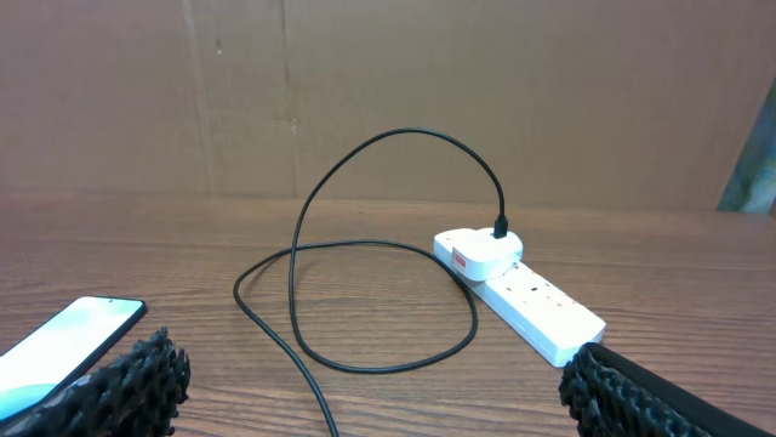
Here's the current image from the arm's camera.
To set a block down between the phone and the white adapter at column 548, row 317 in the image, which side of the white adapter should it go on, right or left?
Left.
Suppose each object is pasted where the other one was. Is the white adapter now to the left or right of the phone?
Left.
